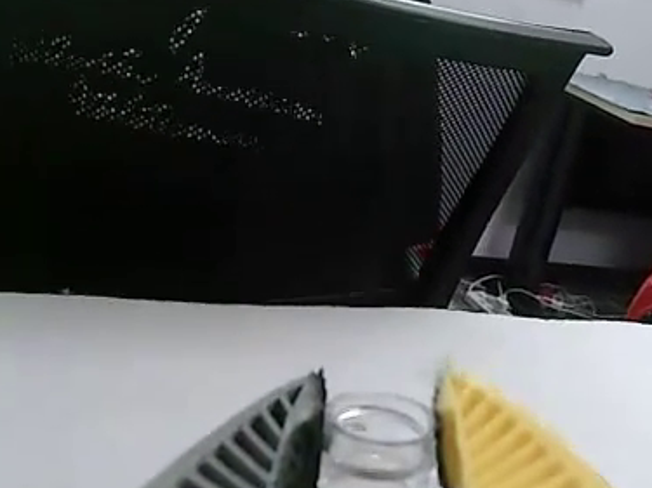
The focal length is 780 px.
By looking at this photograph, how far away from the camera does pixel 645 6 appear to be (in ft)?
6.689

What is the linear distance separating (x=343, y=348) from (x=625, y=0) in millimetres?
1940

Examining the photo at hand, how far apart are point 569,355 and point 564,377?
24 mm

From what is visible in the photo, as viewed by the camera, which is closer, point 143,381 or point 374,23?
point 143,381

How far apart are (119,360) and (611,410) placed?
0.235 meters

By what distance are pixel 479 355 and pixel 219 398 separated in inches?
5.42

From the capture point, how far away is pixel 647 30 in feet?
6.765

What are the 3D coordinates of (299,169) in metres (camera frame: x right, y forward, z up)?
(-0.019, 0.577, 0.055)

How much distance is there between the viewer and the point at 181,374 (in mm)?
370

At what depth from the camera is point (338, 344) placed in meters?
0.406

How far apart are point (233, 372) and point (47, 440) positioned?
0.085m

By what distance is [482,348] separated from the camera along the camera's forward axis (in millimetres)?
414

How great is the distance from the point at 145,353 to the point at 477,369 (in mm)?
163

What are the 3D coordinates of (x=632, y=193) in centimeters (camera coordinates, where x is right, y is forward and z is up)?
(80.0, 198.6, 13.2)

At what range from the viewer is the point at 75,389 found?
35.5 cm

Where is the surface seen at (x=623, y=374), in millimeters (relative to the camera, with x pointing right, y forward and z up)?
(156, 401, -69)

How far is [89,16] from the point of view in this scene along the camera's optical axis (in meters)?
0.480

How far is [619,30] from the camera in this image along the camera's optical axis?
6.741 feet

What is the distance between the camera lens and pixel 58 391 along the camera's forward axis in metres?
0.353
